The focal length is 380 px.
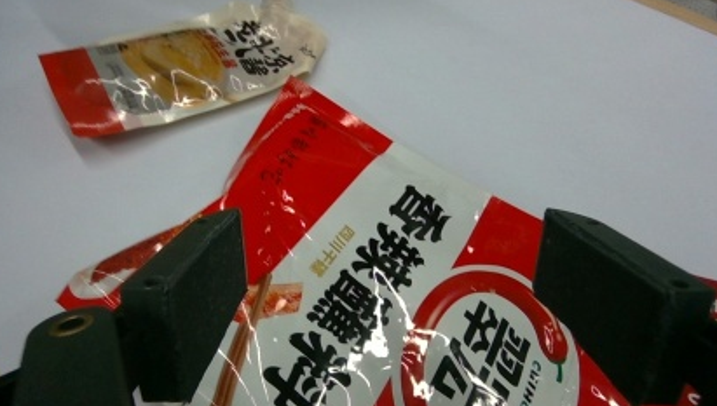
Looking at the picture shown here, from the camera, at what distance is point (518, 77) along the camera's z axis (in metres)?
0.26

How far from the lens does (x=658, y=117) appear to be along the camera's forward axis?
9.61 inches

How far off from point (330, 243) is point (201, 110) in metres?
0.11

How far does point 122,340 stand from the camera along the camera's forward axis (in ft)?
0.20

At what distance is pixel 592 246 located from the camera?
0.08 m

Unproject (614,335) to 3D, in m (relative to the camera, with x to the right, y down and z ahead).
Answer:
(0.049, 0.025, 0.072)

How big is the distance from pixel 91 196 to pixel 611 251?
8.01 inches

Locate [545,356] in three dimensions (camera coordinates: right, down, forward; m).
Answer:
(0.071, 0.058, 0.143)

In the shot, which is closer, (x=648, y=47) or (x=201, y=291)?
(x=201, y=291)

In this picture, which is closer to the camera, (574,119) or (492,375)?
(492,375)

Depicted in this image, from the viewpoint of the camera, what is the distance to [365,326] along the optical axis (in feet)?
0.47

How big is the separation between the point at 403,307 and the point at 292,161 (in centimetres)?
7.8

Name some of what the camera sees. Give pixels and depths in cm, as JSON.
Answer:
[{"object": "red pouch", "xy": [381, 283], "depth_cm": 15.5}]

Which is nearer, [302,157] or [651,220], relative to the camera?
[302,157]

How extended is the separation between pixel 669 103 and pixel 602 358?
0.26m

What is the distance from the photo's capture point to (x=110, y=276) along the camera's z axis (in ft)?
0.44

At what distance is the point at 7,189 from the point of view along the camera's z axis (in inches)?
6.89

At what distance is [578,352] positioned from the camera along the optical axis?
145 millimetres
